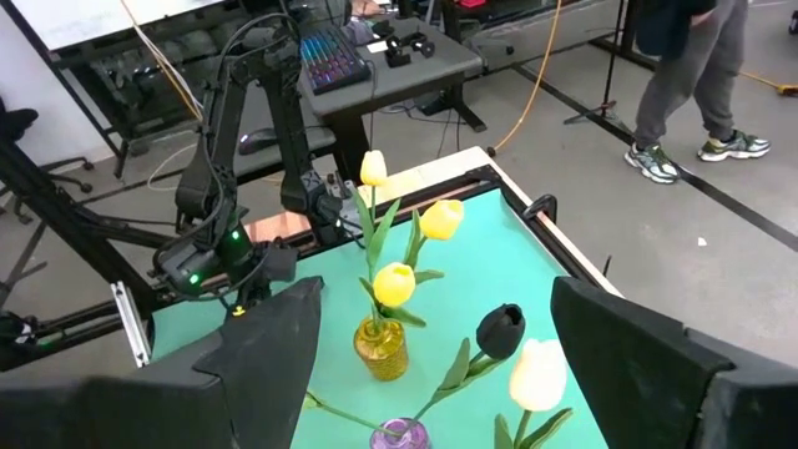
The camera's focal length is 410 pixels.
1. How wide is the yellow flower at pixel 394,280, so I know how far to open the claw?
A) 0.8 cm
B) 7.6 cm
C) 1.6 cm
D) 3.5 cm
D)
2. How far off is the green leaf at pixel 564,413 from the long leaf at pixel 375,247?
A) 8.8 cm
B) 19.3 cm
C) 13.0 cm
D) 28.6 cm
D)
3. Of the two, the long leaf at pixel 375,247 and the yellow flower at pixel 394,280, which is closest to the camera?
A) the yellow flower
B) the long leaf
A)
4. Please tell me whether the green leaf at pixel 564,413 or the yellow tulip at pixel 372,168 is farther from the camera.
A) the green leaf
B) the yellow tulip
B)
